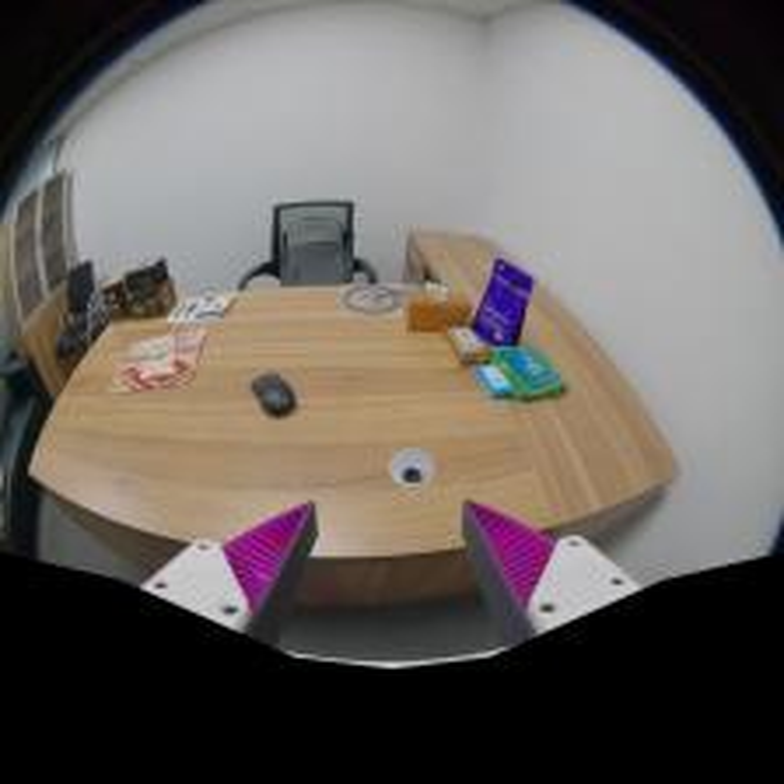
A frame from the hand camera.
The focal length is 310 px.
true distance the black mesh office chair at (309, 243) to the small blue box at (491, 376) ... 1.11 metres
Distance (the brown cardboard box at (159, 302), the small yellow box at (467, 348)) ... 0.86 metres
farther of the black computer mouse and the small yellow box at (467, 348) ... the small yellow box
